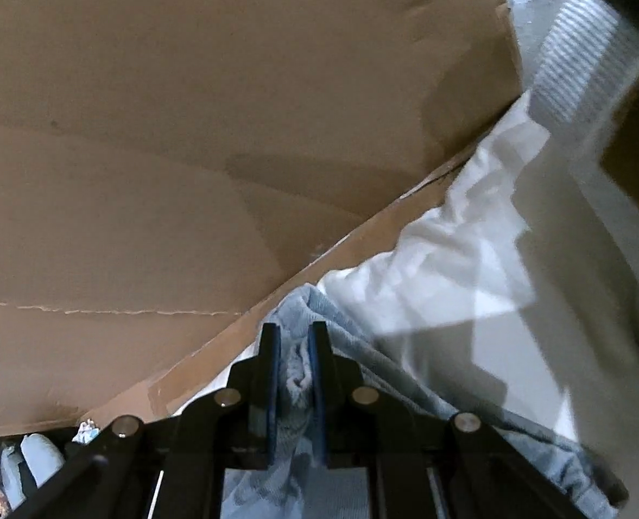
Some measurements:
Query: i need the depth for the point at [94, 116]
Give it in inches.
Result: About 2.8 inches.
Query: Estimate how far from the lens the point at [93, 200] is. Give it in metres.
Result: About 0.096 metres.
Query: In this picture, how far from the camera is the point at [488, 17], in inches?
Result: About 3.3 inches.
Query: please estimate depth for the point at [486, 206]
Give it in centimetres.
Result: About 11.9 centimetres.
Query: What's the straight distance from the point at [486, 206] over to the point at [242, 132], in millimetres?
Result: About 95 millimetres.
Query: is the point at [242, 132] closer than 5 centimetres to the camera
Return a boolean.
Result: False
